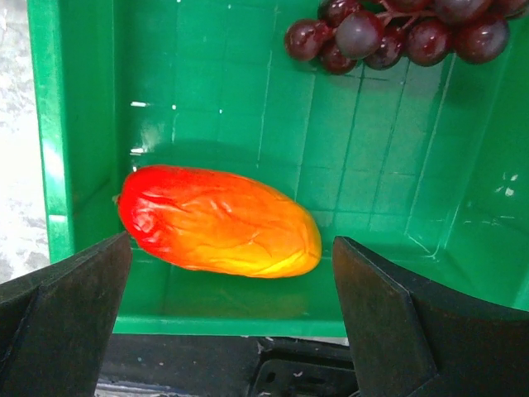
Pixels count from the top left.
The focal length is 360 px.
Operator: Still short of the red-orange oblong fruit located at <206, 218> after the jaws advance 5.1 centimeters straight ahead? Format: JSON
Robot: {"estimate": false}
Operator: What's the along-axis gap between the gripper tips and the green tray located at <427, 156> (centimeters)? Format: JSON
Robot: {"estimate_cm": 7.9}
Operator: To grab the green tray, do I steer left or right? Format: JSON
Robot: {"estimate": "right"}
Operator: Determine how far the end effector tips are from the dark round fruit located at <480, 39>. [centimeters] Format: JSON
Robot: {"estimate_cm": 13.5}
